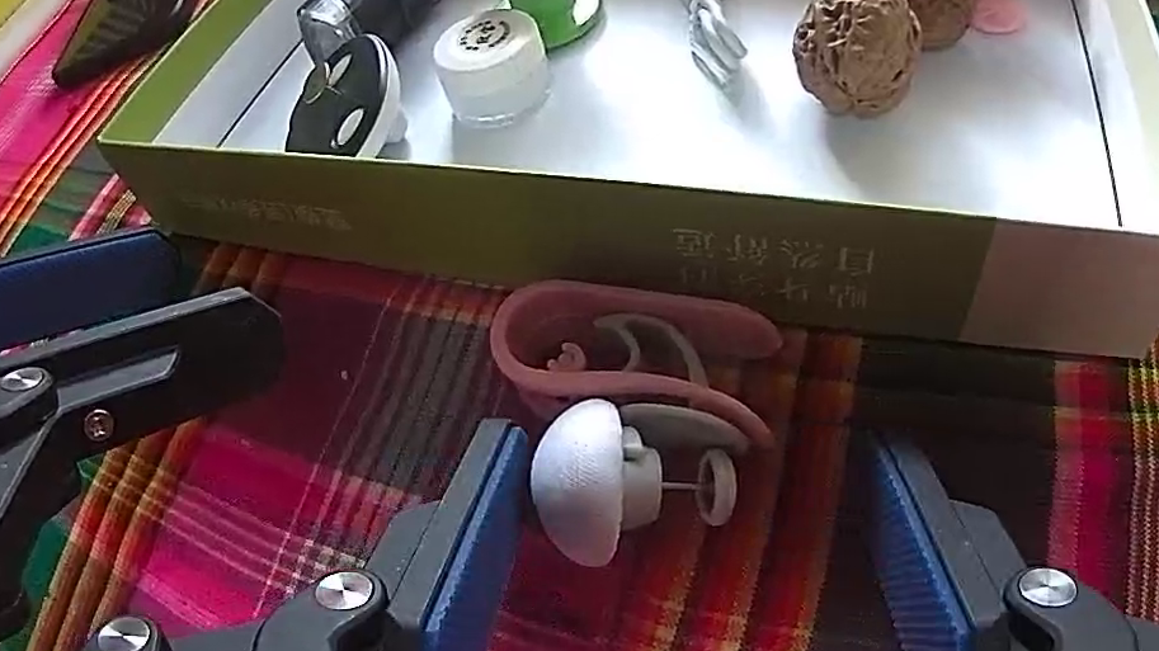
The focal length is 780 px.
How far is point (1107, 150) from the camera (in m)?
0.159
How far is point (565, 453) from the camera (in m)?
0.110
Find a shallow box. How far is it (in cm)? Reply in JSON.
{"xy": [928, 230], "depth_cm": 11.5}
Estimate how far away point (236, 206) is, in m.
0.158
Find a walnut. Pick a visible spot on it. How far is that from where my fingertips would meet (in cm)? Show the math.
Where the fingertips would meet: pixel (692, 457), depth ≈ 12.9 cm
Walnut: pixel (857, 34), depth ≈ 15.8 cm
Forward = object depth - fingertip depth = 15.8 - 12.9 = 2.9 cm
Right of the fingertips ≈ 3.5 cm
Down from the fingertips ≈ -8.0 cm
Straight-line distance = √(forward² + right² + down²) = √(2.9² + 3.5² + (-8.0)²) = 9.2 cm
